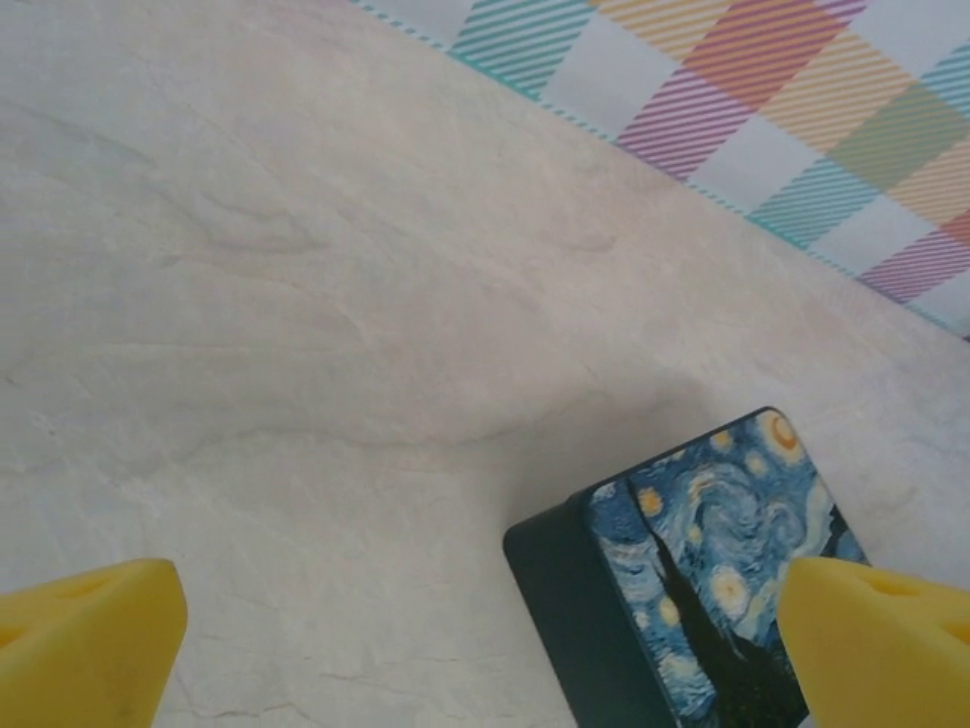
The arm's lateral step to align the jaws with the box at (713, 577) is 10.8 centimeters to the right.
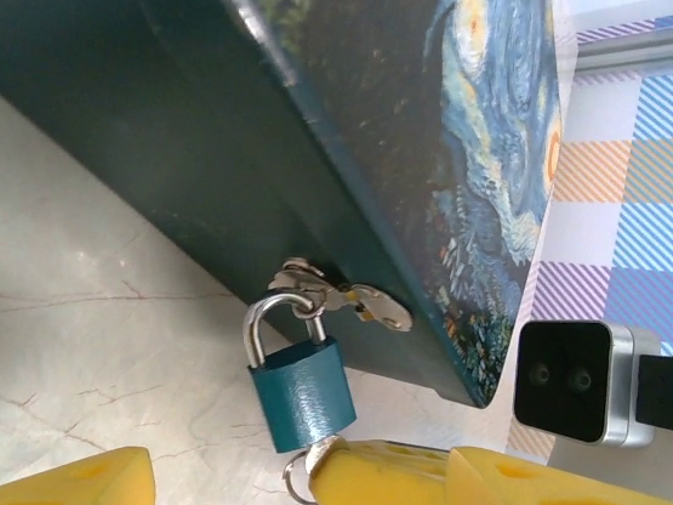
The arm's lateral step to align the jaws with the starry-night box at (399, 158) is 1.8 centimeters to the right.
